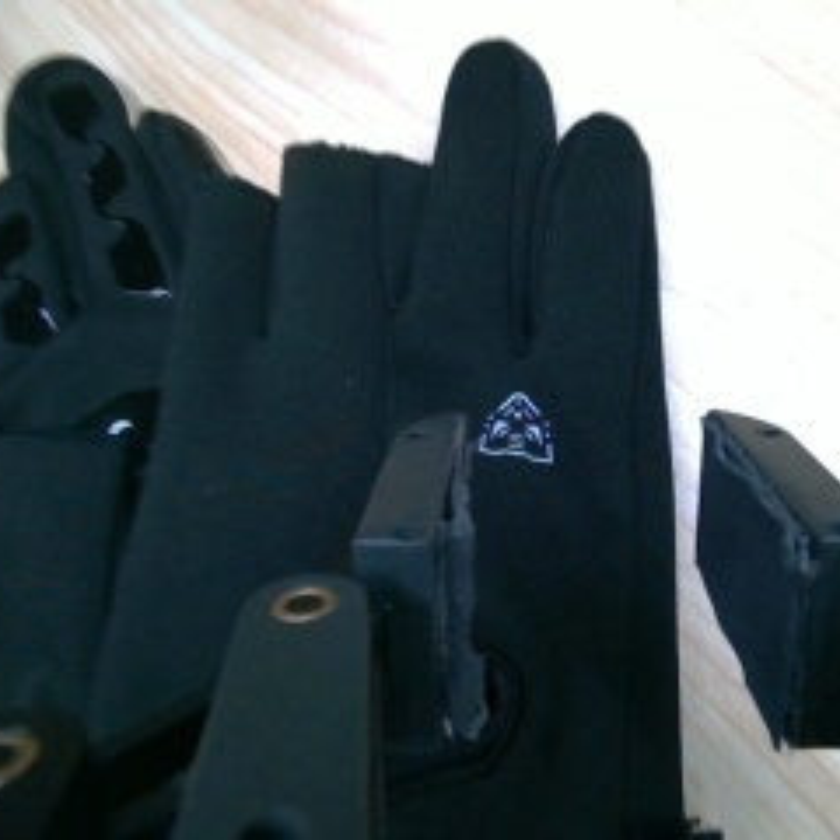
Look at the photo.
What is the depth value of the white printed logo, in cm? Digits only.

14.4

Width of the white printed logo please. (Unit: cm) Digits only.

1.3

